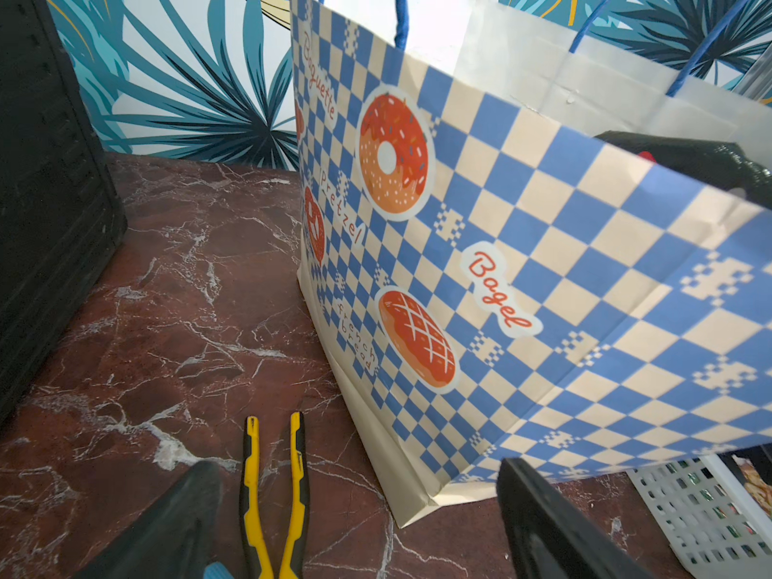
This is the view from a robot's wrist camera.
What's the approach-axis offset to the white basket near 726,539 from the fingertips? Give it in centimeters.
approx. 7.1 cm

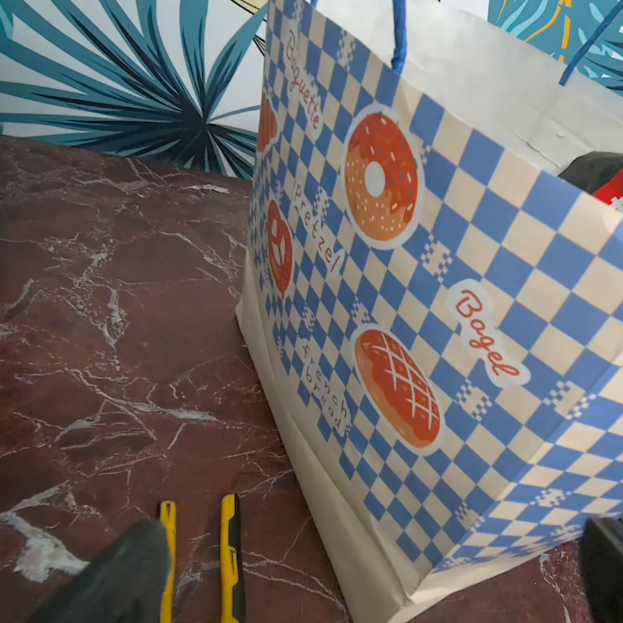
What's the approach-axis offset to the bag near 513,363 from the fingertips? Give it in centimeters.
approx. 5.4 cm

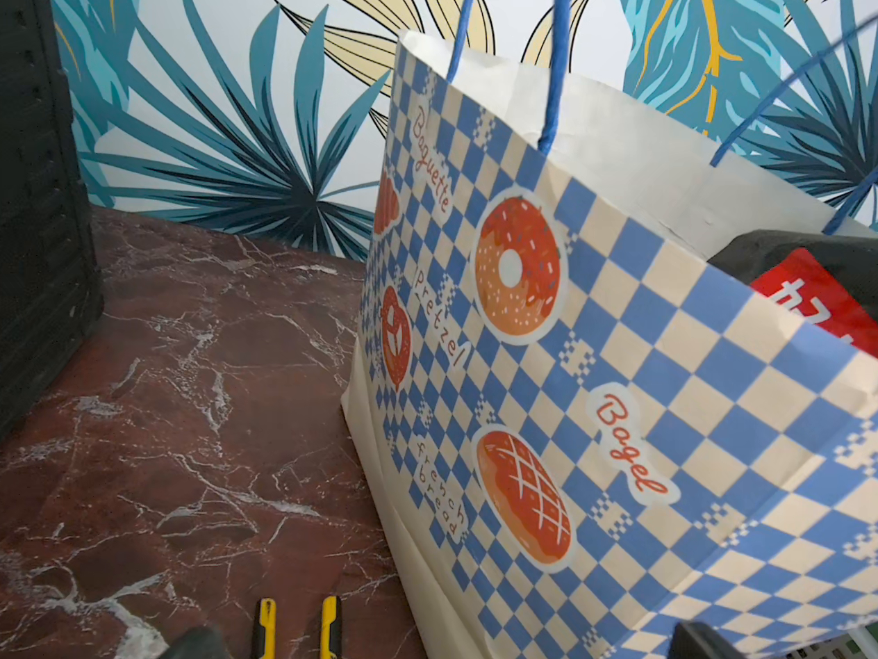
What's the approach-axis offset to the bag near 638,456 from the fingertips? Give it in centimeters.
approx. 4.8 cm

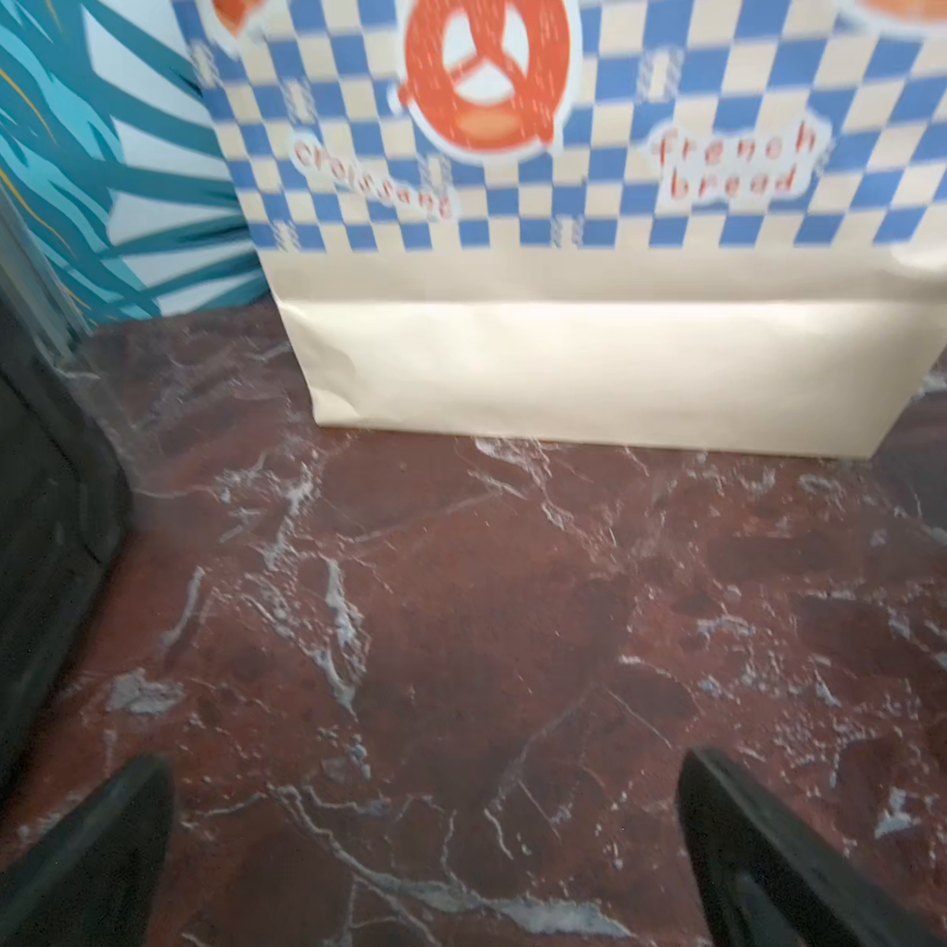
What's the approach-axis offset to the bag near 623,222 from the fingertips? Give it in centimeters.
approx. 14.4 cm

